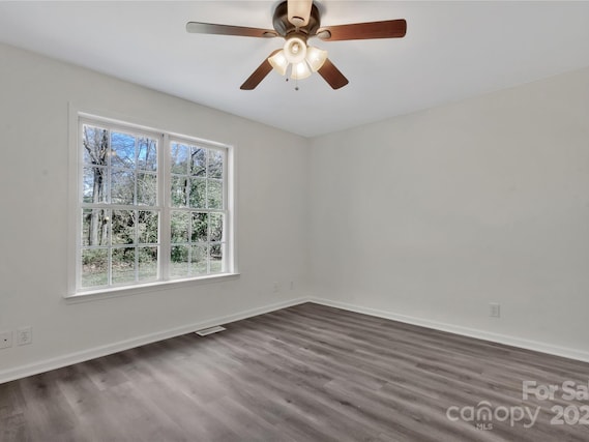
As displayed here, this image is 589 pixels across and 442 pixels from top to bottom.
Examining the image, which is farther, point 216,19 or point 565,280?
point 565,280

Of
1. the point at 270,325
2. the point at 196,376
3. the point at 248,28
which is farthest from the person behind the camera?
the point at 270,325

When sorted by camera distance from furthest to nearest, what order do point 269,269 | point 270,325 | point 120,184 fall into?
1. point 269,269
2. point 270,325
3. point 120,184

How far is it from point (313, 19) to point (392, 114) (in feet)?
7.29

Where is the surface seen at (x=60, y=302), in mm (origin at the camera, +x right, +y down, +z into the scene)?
(-1992, 696, 2707)

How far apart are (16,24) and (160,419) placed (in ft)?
9.48

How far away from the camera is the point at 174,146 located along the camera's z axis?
360cm

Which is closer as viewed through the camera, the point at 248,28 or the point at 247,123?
the point at 248,28

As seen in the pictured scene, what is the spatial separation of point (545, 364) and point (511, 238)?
1.17m

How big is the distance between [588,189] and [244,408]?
11.1 ft

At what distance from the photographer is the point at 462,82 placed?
3.08 metres

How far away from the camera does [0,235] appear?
2.44 metres

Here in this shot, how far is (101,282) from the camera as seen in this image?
120 inches

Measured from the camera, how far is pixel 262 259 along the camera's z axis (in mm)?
4385

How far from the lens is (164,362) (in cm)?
274

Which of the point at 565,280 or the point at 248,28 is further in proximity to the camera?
the point at 565,280

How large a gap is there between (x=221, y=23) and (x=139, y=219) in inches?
80.5

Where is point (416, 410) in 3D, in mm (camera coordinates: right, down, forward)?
(784, 1215, 2013)

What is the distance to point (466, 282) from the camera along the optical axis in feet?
11.3

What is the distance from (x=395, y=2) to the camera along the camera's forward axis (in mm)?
2033

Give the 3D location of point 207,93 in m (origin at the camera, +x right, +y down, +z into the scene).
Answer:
(-0.93, -1.37, 3.39)

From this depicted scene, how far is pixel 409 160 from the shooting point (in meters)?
3.94

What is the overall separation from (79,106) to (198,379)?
257cm
